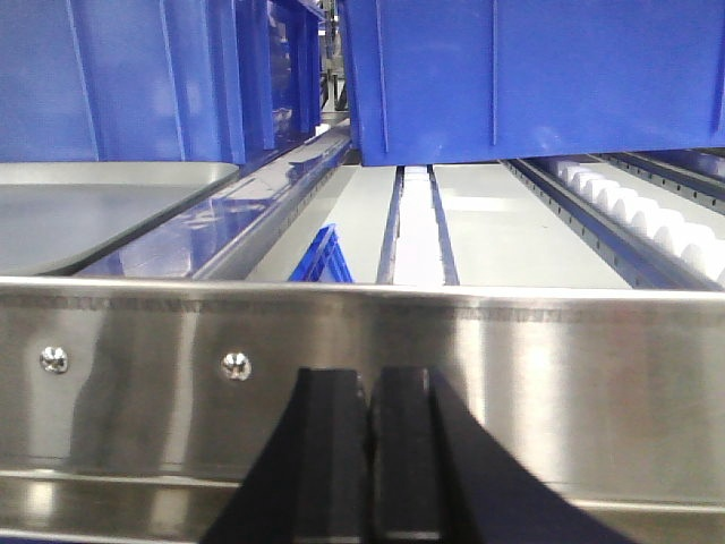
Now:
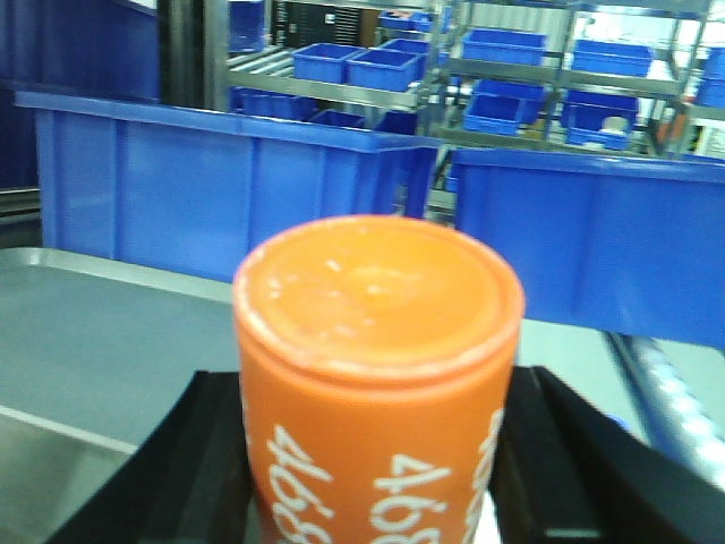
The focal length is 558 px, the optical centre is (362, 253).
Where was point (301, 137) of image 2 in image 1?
out of view
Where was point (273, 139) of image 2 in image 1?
out of view
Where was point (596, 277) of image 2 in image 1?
[507, 102]
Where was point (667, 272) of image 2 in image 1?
[576, 80]
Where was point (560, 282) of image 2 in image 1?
[471, 116]
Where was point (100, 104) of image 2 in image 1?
out of view
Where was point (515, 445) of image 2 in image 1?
on the gripper
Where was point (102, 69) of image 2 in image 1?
out of view
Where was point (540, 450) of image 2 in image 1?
on the gripper
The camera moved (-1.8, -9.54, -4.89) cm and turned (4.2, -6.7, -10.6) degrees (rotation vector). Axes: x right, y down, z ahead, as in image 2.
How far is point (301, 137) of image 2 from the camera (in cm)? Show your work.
Same point in image 1: out of view, so can't triangulate
Estimated depth ≈ 45.8 cm
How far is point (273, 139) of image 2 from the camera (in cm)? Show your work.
Same point in image 1: out of view, so can't triangulate
Estimated depth ≈ 47.0 cm
